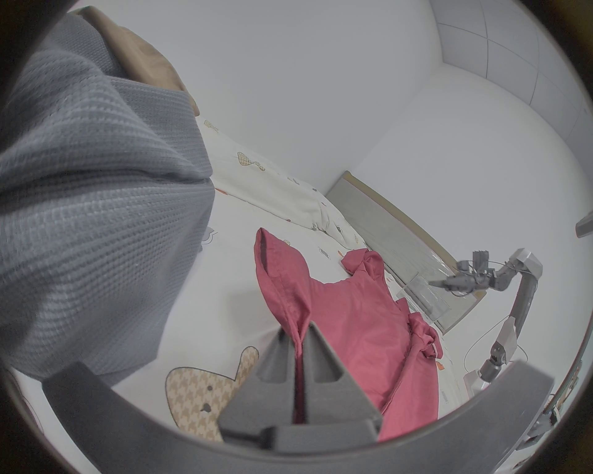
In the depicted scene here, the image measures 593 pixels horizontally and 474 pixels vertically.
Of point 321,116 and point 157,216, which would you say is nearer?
point 157,216

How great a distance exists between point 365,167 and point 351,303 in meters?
1.526

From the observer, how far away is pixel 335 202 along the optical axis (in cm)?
141.5

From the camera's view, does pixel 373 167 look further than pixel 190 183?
Yes

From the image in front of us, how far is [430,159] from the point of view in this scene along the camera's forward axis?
1.047 m

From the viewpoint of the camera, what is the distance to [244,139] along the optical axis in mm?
710

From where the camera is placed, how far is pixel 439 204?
982mm

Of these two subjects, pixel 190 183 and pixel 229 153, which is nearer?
pixel 190 183

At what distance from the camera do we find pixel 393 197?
1.215 meters

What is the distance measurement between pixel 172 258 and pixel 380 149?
1.782m

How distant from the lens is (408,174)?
1.162 m

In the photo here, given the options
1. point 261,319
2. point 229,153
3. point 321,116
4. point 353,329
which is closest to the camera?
point 261,319

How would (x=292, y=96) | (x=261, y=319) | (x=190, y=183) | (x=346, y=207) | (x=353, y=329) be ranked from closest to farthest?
(x=190, y=183)
(x=261, y=319)
(x=353, y=329)
(x=292, y=96)
(x=346, y=207)

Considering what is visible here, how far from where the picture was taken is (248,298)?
15.8 centimetres

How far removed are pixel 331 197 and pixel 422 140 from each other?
1.051 m

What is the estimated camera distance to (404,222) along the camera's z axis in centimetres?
107.5

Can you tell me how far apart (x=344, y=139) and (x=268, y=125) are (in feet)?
2.192

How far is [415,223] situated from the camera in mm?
1024

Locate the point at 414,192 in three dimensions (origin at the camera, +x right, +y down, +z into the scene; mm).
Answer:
(990, -376, 1115)

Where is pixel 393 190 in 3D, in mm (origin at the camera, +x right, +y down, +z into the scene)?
(846, -408, 1225)

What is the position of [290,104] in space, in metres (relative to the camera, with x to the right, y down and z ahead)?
(-0.029, -0.716, 0.707)

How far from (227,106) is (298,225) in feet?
2.086

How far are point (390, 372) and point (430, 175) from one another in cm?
150.6
